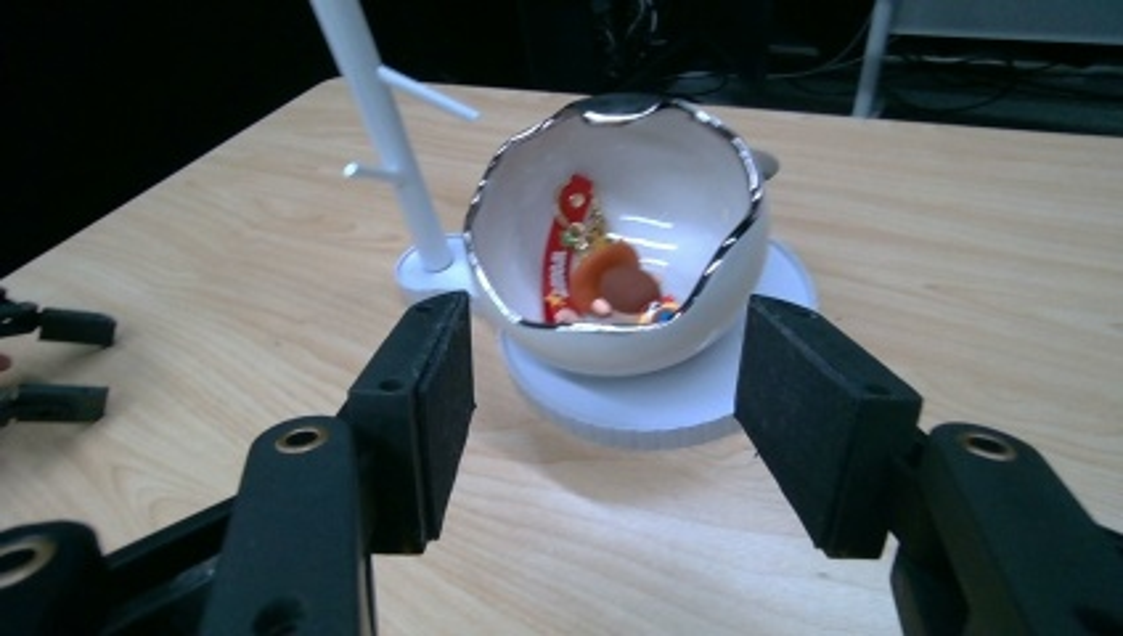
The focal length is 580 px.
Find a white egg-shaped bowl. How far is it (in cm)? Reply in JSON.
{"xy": [668, 165], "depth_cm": 29.2}
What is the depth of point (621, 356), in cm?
23.3
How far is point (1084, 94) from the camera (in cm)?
151.4
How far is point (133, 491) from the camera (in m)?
0.306
